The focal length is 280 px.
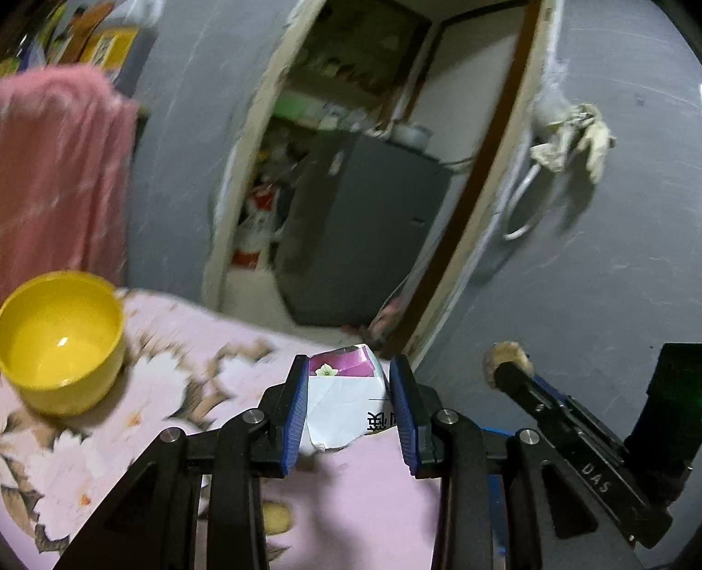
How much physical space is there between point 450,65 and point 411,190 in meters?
0.992

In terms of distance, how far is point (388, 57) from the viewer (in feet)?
4.808

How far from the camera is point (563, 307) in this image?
63.1 centimetres

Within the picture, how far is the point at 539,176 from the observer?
694 millimetres

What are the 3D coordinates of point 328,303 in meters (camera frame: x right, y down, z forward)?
(-0.096, 0.081, 1.228)

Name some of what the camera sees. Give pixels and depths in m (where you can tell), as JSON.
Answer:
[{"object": "yellow bowl", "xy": [58, 340]}, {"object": "pink floral tablecloth", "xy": [117, 395], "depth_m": 0.163}, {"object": "pink towel", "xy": [48, 175]}, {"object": "open doorway", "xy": [369, 166], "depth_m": 0.959}]

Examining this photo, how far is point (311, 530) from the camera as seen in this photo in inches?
5.61

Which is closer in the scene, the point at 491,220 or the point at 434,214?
the point at 491,220

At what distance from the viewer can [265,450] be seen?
0.210 feet

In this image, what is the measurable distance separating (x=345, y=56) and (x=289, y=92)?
1.501ft

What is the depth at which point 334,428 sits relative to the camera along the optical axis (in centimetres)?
10.2

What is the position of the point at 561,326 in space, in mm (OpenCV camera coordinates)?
(596, 114, 626)

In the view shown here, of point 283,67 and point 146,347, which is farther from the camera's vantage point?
point 283,67

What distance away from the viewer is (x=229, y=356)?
241 mm

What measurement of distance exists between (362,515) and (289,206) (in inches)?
59.65

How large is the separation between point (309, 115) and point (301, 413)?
190.7 centimetres

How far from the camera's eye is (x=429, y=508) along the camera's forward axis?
0.178 meters

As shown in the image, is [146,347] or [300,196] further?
[300,196]
